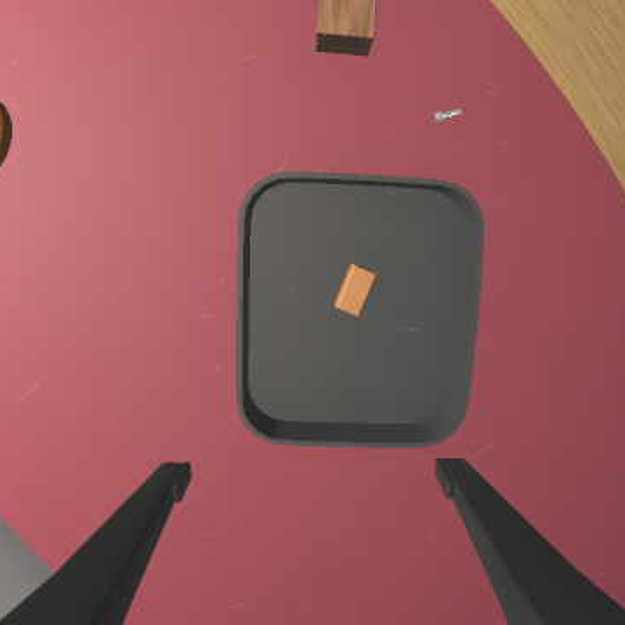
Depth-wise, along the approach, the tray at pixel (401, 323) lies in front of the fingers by twelve inches.
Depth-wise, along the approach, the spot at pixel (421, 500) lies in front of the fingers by twelve inches.
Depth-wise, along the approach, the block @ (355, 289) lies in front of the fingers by ten inches.
